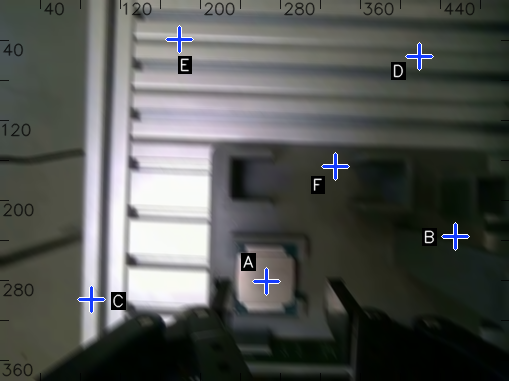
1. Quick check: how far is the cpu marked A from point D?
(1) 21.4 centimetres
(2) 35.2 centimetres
1
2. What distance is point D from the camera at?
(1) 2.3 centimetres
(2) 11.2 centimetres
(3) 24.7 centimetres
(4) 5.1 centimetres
3
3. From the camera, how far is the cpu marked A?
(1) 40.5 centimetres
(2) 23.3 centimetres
2
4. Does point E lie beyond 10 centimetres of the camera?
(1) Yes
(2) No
1
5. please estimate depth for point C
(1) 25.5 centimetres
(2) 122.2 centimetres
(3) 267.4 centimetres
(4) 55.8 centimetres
1
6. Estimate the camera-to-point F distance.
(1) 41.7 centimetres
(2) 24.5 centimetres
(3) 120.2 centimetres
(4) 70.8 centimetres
2
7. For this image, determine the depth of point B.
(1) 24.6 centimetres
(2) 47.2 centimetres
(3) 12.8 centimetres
1
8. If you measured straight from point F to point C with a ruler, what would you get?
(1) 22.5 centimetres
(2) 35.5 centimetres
1
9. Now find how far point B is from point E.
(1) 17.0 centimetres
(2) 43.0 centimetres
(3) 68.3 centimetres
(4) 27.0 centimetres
4
